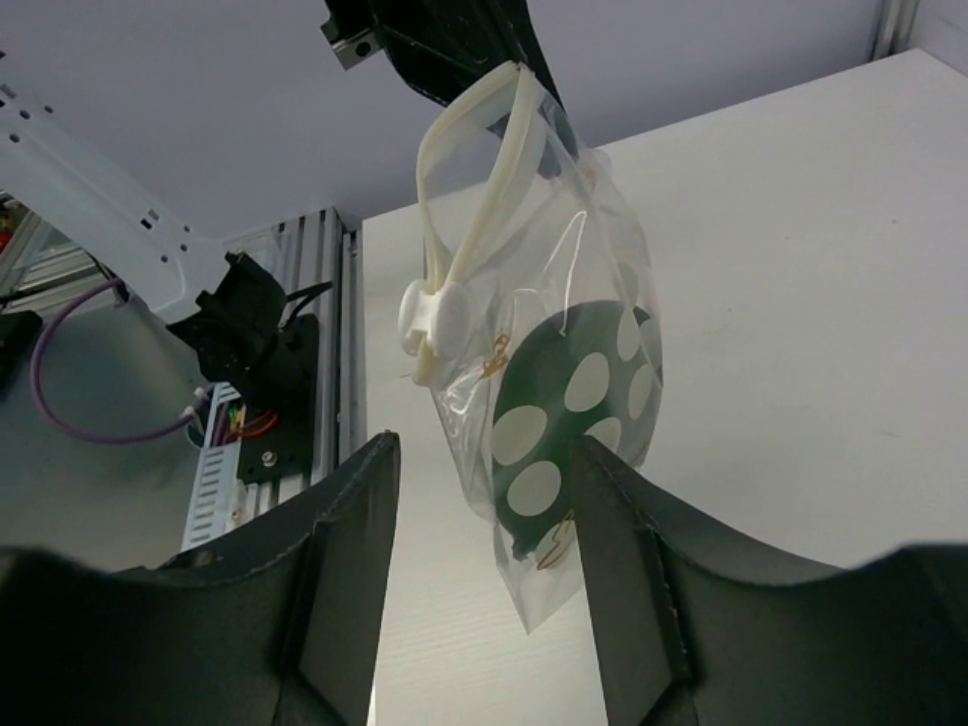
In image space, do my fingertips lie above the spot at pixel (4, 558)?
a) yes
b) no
a) yes
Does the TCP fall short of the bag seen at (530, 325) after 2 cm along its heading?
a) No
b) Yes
b) Yes
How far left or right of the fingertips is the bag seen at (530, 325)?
right by 13 mm
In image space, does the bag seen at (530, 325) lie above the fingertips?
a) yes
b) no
a) yes
